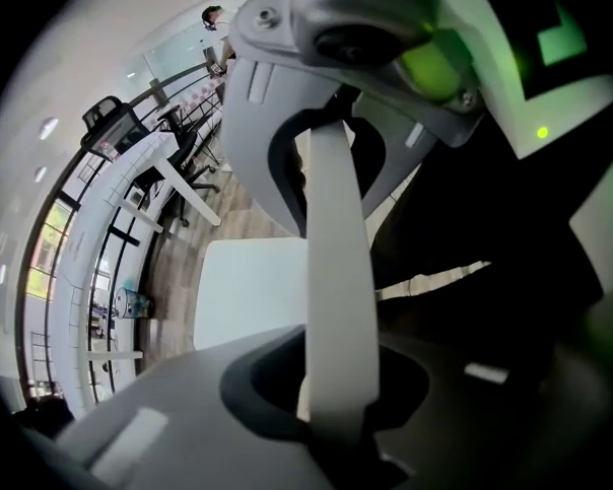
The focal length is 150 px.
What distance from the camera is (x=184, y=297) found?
0.89 m

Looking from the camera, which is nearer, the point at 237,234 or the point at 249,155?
the point at 249,155

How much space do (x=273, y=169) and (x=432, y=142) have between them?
0.09 meters

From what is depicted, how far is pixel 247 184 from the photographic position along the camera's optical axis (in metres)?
0.09

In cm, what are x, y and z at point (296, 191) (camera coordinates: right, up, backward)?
(-0.6, 3.5, -9.7)

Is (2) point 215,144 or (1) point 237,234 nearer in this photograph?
(1) point 237,234

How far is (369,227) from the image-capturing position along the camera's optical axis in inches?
36.35

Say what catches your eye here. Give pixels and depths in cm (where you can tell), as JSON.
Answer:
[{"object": "rail", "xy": [338, 293], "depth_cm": 4.7}, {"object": "seat", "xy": [247, 289]}]

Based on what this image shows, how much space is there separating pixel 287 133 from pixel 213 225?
4.090ft

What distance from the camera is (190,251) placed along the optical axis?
1028mm

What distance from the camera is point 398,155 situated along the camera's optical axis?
0.229 ft

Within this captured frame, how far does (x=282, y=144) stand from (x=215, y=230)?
1204 mm

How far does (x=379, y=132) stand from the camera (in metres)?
0.06

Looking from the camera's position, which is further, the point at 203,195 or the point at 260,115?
the point at 203,195

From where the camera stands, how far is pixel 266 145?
2.58 inches

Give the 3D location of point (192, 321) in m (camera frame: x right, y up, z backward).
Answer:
(-0.756, -0.491, -0.822)

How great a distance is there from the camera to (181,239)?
1079 millimetres

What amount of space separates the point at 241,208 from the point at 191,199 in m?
0.37
